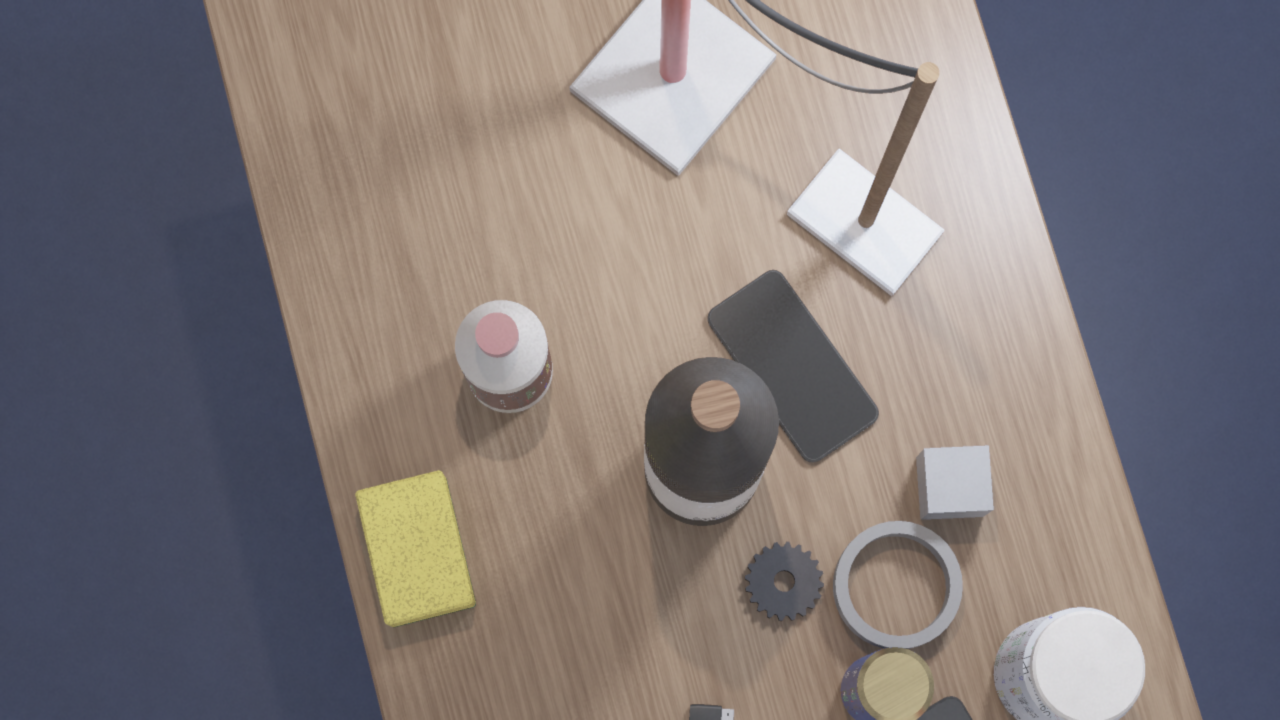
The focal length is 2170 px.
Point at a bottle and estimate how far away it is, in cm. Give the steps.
Position in the image: (504, 356)
Edge pixels: (460, 367), (547, 345)
Size in the image = √((547 - 460)² + (367 - 345)²) = 90 px
Physical size ≈ 6.4 cm
Depth = focal length · physical size / size in the image = 2170 · 6.4 / 90 = 154.3 cm
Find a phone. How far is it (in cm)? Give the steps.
Position in the image: (794, 365)
Edge pixels: (740, 290), (846, 441)
Size in the image = √((846 - 740)² + (441 - 290)²) = 184 px
Physical size ≈ 14.1 cm
Depth = focal length · physical size / size in the image = 2170 · 14.1 / 184 = 166.3 cm
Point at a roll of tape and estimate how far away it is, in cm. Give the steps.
Position in the image: (945, 563)
Edge pixels: (833, 585), (962, 585)
Size in the image = 962 - 833 = 129 px
Physical size ≈ 9.6 cm
Depth = focal length · physical size / size in the image = 2170 · 9.6 / 129 = 161.5 cm
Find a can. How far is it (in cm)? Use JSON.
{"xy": [888, 686], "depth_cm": 148.7}
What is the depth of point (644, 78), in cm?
168.8
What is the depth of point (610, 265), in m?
1.68
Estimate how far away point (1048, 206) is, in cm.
253.1
